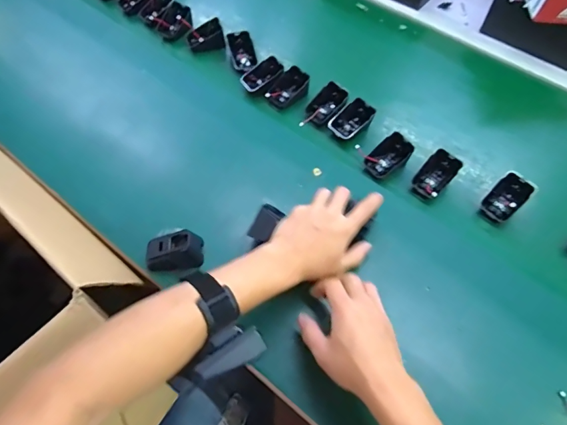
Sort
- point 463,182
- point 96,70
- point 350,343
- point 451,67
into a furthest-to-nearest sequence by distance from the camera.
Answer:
point 451,67
point 96,70
point 463,182
point 350,343

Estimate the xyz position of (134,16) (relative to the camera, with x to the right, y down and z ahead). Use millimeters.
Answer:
(-282, -375, 793)

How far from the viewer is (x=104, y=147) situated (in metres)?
0.639

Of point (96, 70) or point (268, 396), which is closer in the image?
point (268, 396)

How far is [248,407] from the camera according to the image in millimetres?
585

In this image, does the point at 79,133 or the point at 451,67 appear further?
the point at 451,67

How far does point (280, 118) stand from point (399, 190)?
21.9 cm

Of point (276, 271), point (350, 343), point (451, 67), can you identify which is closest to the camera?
point (350, 343)

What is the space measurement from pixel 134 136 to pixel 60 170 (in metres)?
0.115

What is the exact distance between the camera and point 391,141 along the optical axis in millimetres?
599

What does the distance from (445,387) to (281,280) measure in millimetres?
224

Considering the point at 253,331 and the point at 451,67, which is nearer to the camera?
the point at 253,331

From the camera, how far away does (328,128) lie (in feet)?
2.083

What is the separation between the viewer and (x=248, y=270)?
17.14 inches

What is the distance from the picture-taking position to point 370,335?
1.293 feet

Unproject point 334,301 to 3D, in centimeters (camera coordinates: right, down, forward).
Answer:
(5.4, 9.2, 43.4)

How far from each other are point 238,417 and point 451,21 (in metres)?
0.820

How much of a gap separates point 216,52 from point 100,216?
1.176 feet

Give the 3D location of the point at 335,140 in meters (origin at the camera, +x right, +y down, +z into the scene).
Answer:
(0.081, -0.112, 0.636)

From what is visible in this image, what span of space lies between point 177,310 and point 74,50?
57.1 cm

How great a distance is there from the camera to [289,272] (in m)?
0.449

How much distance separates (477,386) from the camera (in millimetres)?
463

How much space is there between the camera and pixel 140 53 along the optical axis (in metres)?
0.731
